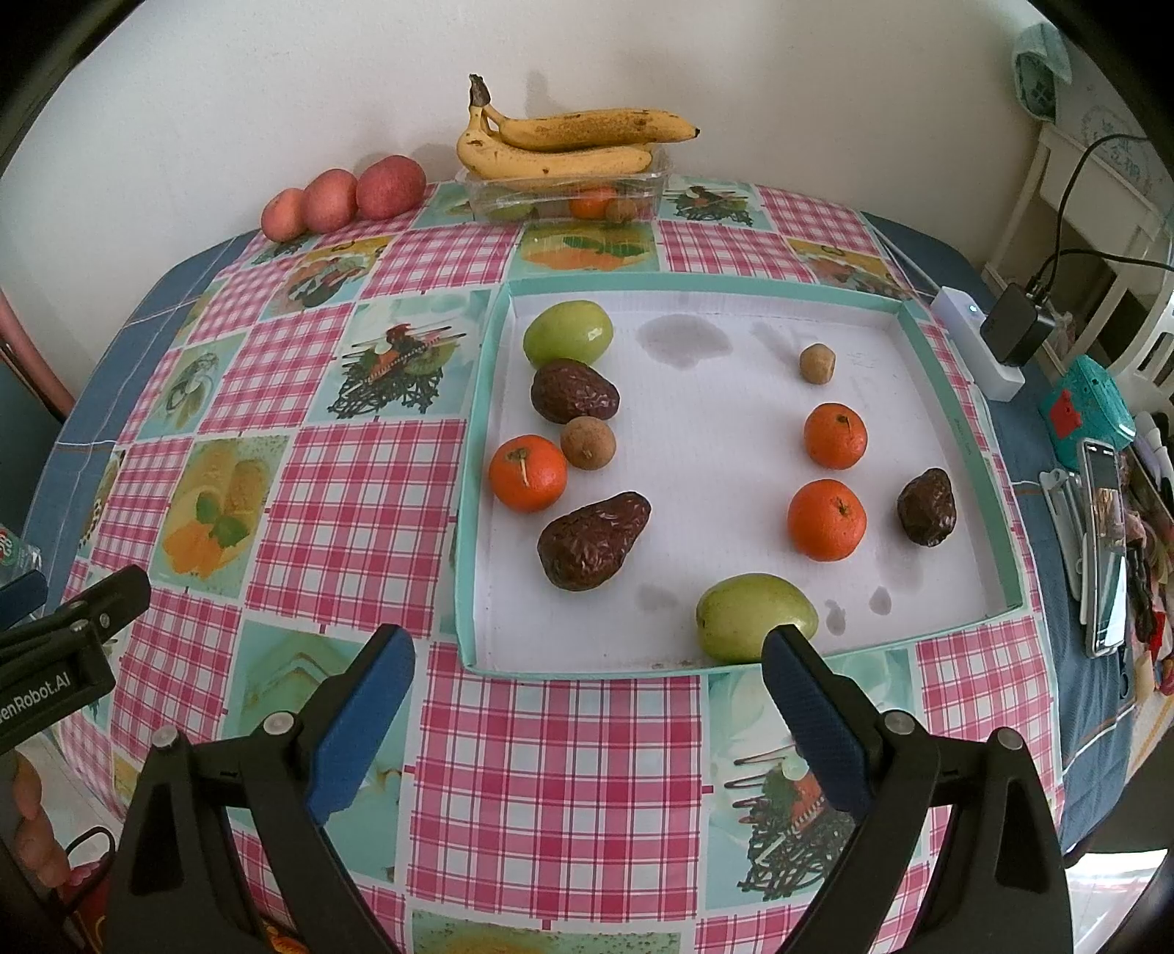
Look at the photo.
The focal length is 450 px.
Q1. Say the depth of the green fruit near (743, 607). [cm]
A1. about 15.6 centimeters

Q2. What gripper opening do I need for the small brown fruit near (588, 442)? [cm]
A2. about 2.5 centimeters

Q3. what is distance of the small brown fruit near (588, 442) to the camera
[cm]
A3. about 20.2 centimeters

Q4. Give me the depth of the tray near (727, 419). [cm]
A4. about 22.9 centimeters

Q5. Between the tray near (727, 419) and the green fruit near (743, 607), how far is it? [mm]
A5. about 112 millimeters

